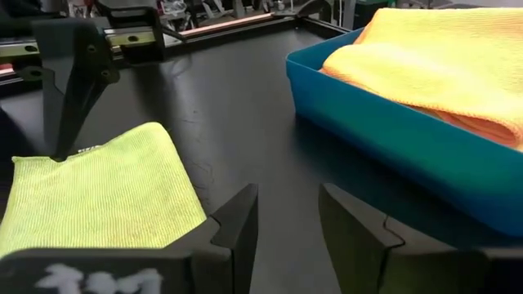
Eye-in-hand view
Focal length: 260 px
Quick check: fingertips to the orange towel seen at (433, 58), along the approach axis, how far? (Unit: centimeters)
17.1 centimetres
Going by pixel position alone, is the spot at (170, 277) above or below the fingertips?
Below
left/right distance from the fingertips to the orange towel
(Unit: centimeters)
Right: 15.2 centimetres
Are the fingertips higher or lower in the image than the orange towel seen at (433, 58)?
Lower
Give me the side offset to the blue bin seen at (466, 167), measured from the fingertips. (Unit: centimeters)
Right: 12.0 centimetres
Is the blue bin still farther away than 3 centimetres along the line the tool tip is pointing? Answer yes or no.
Yes
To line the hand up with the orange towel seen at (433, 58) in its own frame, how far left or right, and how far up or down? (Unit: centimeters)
Right: 15.2 centimetres, up: 4.9 centimetres
